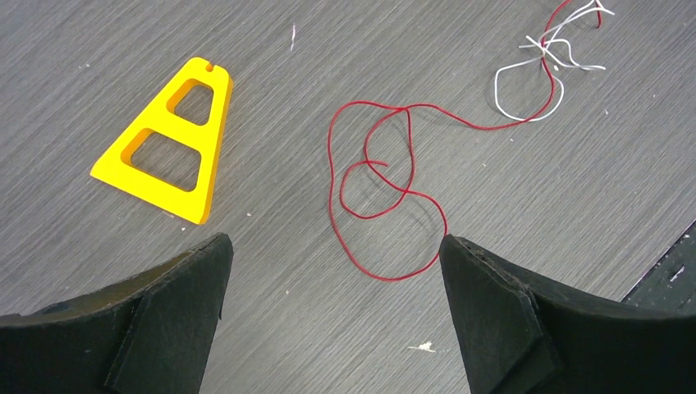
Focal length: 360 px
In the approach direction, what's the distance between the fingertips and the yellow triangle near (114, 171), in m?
Around 0.115 m.

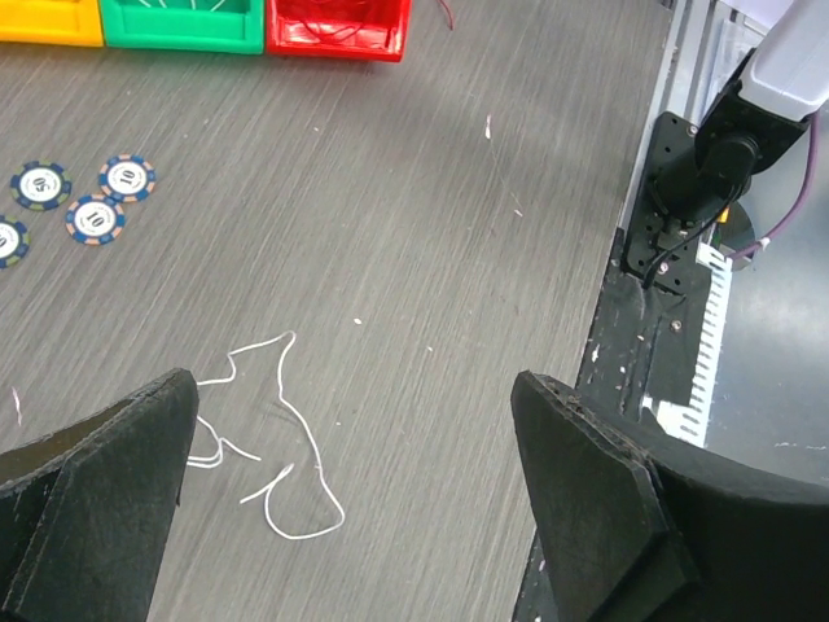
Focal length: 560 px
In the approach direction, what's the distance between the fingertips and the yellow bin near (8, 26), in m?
Around 0.339 m.

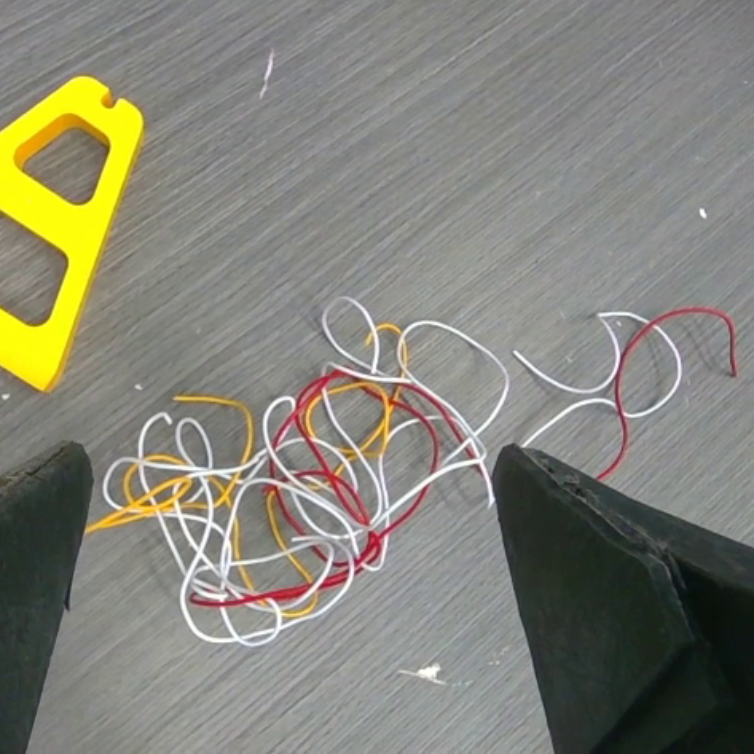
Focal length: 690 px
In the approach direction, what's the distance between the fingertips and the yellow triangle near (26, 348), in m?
Around 0.108 m.

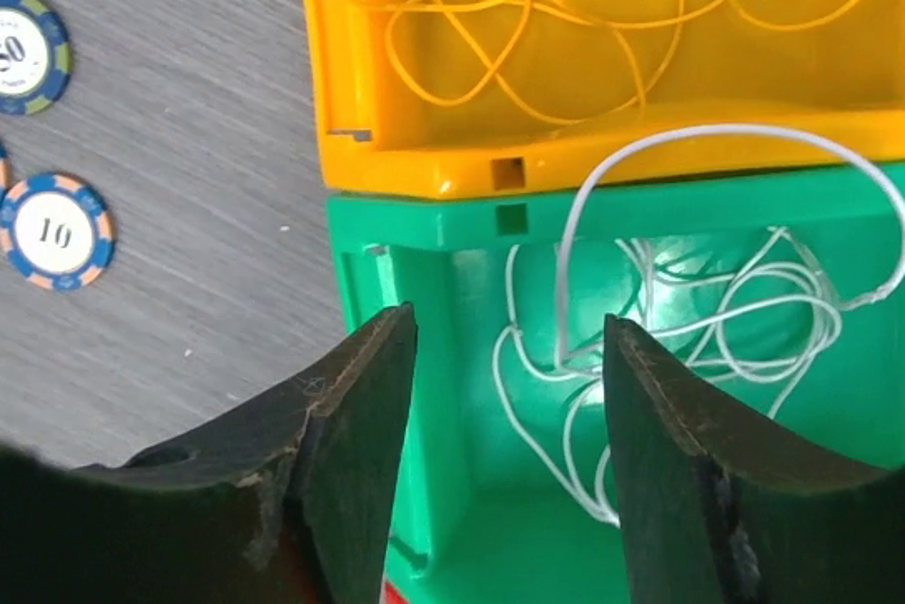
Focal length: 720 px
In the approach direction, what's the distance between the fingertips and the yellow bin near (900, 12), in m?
Around 0.104 m.

